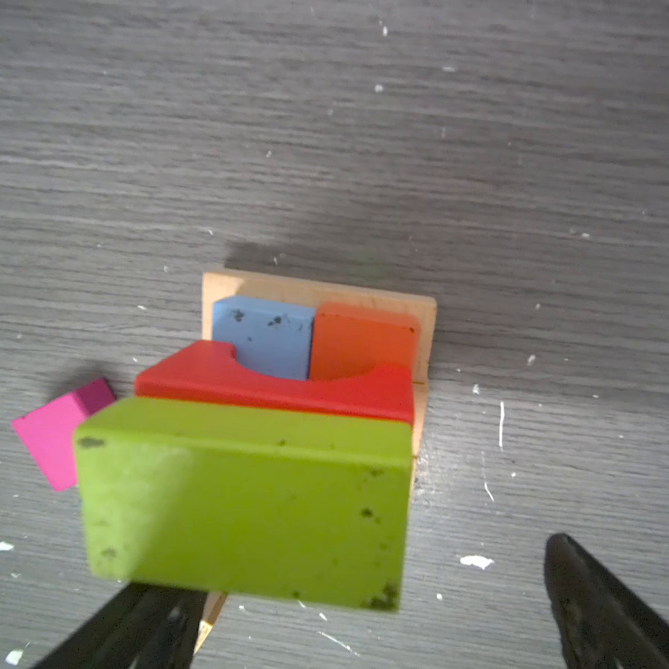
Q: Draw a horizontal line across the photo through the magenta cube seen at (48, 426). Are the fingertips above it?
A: no
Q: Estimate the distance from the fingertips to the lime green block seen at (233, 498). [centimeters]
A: 4.5
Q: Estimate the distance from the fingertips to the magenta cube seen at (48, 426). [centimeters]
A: 12.5
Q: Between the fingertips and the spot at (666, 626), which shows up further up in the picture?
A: the fingertips
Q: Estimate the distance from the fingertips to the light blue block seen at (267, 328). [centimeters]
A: 6.1
